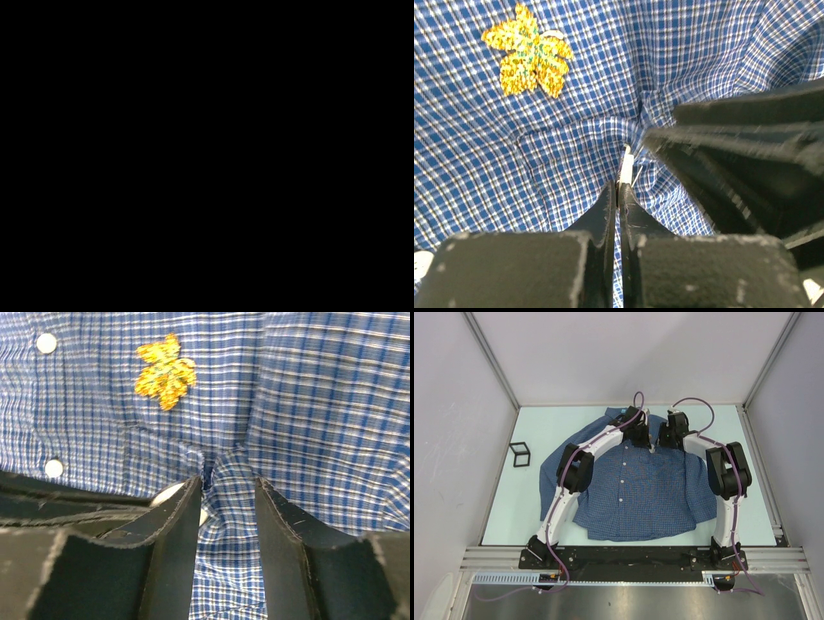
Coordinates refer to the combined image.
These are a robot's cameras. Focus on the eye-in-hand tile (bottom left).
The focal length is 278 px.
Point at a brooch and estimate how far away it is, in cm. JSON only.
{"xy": [164, 371], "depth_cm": 17.0}
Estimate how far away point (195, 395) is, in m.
0.167
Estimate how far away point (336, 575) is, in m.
0.042
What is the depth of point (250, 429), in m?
0.156
